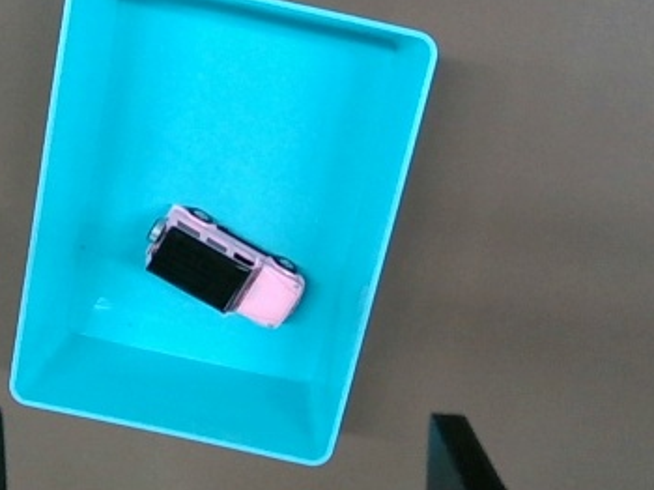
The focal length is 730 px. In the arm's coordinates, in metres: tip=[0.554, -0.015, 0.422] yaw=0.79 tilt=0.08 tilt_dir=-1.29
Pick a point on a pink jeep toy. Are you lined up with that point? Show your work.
Pink jeep toy: pixel (197, 255)
Where the gripper would land: (272, 144)
Error right in the image: about -0.056 m
Error up in the image: about -0.078 m
Image right, in the arm's axes = (cos(yaw), sin(yaw)) = (cos(0.79), sin(0.79)) = (0.704, 0.710)
Image up, in the arm's axes = (-sin(yaw), cos(yaw)) = (-0.710, 0.704)
Move = error right * image right + error up * image up = -0.056 * (0.704, 0.710) + (-0.078) * (-0.710, 0.704) = (0.016, -0.095) m
Target = tip + move = (0.554, -0.015) + (0.016, -0.095) = (0.570, -0.110) m
Length of the move = sqrt(0.016^2 + (-0.095)^2) = 0.096 m
Lined up (within 0.02 m)? 0.096 >= 0.02, so no
